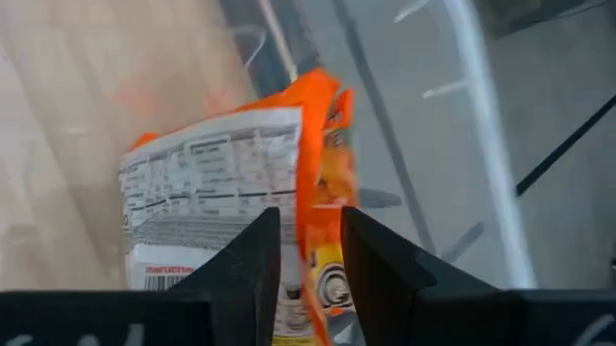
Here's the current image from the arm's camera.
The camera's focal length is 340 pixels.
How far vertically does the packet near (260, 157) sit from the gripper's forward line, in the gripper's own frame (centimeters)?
1.3 centimetres up
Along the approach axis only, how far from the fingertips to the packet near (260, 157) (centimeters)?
About 2.3 centimetres
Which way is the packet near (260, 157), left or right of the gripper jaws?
Left
